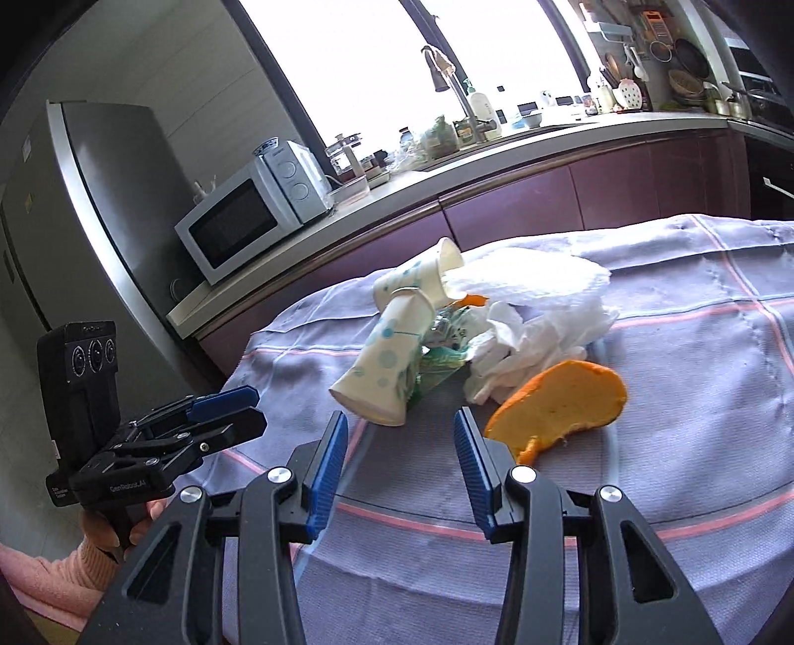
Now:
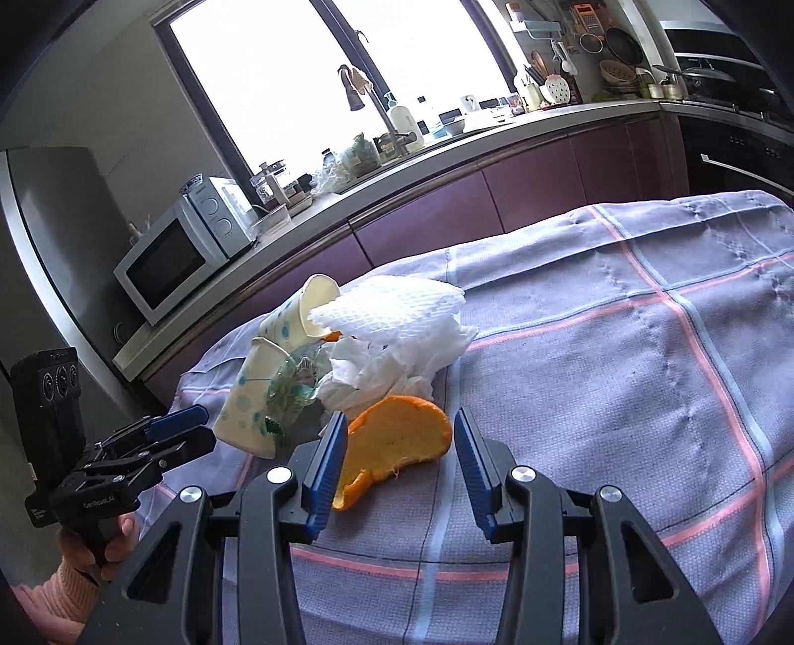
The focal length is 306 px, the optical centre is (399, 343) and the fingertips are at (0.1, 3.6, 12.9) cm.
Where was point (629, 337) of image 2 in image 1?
[739, 334]
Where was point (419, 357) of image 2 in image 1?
[569, 331]
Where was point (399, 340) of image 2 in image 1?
[555, 311]
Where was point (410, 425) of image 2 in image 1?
[582, 391]
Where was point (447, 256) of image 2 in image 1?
[566, 240]
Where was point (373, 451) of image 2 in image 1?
[535, 419]
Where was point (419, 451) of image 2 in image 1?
[588, 418]
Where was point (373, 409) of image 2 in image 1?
[549, 372]
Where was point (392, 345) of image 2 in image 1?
[547, 315]
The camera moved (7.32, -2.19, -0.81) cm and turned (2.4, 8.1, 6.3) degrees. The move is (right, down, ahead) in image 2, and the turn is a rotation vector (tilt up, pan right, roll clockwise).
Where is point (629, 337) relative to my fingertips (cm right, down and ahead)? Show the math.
Same point in image 1: (739, 334)
Lens distortion: too large to triangulate
Estimated depth: about 14.7 cm
Right of the camera: about 14.0 cm
Down from the camera: about -0.4 cm
From the fingertips = (right, down, depth) - fingertips = (14.0, -0.4, 14.7) - (0.1, 3.6, 12.9) = (13.9, -4.0, 1.8) cm
Would closing now pinch that exact spot? no
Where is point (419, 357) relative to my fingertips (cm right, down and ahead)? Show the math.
Same point in image 1: (569, 331)
Lens distortion: too large to triangulate
Estimated depth: about 19.7 cm
Right of the camera = (x - centre x) * depth / focal length = (419 - 399) * 19.7 / 306 = 1.3 cm
Down from the camera = (y - centre y) * depth / focal length = (357 - 343) * 19.7 / 306 = 0.9 cm
From the fingertips = (right, down, depth) - fingertips = (1.3, 0.9, 19.7) - (0.1, 3.6, 12.9) = (1.2, -2.7, 6.8) cm
Would closing now pinch that exact spot? no
